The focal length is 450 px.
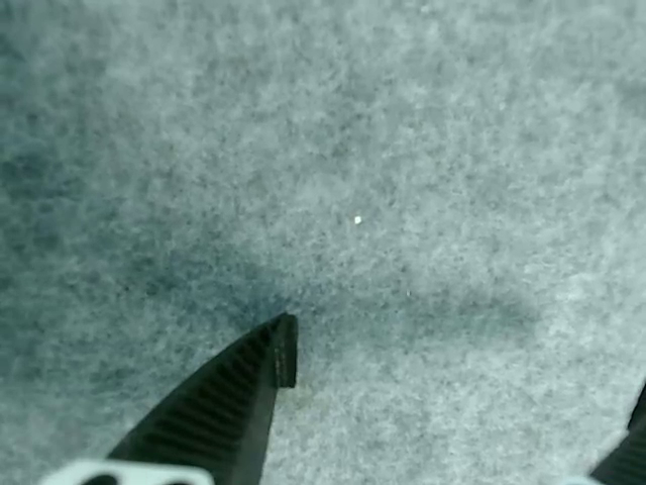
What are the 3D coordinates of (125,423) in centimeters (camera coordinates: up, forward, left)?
(-4.6, 11.7, 5.3)

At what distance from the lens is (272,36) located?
0.11 m

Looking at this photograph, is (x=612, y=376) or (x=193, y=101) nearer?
(x=193, y=101)

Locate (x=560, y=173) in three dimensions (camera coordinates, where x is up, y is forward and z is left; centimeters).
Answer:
(1.9, 12.1, -6.0)

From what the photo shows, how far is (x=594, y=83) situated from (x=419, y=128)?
48mm

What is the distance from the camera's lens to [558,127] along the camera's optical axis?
119 mm

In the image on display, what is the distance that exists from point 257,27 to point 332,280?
6.4cm

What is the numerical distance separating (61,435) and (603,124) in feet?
0.53

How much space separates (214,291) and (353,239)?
38mm

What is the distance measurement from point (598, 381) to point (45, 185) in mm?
154

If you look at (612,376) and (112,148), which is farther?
(612,376)

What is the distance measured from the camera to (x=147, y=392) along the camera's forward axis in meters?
0.12

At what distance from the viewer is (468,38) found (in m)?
0.11

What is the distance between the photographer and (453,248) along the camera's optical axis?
0.12m

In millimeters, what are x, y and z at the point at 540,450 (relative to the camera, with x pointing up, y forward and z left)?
(-59, 131, -59)

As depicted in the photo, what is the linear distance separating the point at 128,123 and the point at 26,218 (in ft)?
0.11

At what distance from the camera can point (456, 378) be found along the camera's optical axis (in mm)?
125

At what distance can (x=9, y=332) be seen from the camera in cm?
11.1

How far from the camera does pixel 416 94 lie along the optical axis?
113mm

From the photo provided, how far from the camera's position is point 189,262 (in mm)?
114

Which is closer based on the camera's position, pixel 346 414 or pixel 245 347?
pixel 245 347
